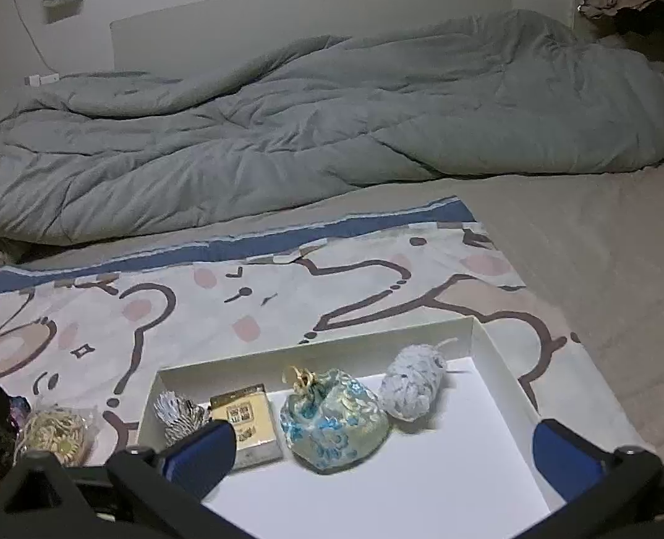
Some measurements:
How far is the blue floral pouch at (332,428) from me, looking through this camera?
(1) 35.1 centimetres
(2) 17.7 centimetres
1
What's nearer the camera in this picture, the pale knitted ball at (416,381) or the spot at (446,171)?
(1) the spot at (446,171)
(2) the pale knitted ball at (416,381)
2
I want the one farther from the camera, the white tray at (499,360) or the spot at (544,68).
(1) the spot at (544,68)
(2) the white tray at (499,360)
1
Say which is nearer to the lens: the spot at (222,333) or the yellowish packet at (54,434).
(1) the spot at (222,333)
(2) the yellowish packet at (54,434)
2
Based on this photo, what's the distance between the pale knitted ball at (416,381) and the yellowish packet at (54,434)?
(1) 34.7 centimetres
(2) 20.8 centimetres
1
